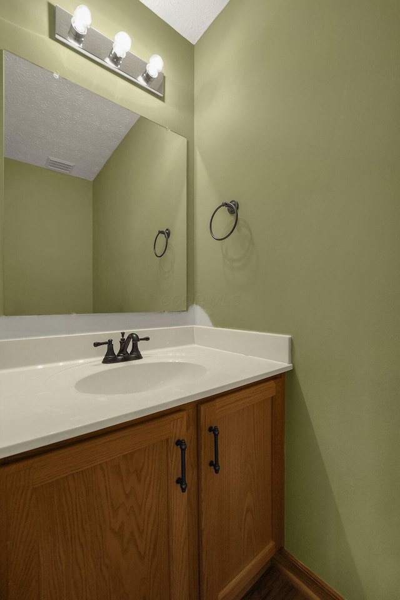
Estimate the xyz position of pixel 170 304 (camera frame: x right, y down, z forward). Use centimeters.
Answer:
(-15, 2, 146)

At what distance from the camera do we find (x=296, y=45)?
104 centimetres

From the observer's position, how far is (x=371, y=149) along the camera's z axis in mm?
848

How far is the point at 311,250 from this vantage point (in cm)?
101

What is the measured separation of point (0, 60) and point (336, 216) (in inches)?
50.9

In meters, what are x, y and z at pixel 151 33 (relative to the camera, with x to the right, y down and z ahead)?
(-0.24, -1.30, 1.35)

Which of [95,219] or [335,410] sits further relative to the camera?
[95,219]

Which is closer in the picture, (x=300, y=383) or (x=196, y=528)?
(x=196, y=528)

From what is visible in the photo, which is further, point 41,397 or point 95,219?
point 95,219

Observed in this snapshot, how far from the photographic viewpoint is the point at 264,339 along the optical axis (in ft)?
3.75

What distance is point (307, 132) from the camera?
3.34 feet

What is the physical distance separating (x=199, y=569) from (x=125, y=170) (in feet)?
4.92

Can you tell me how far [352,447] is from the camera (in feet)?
2.97

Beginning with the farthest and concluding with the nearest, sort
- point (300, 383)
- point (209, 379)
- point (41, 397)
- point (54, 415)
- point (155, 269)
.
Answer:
point (155, 269) > point (300, 383) > point (209, 379) > point (41, 397) > point (54, 415)

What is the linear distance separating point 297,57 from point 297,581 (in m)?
1.95

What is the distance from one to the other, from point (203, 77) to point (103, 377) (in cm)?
159

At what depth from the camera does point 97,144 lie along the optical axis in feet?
3.92

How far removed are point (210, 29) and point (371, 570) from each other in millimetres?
2369

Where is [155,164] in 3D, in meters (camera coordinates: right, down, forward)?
(-0.23, -0.69, 1.41)

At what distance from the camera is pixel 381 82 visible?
2.70 feet

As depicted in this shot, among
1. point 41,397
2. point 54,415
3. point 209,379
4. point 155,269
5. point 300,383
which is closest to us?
point 54,415

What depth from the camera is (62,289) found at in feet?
3.68

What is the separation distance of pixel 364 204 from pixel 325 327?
0.42 meters
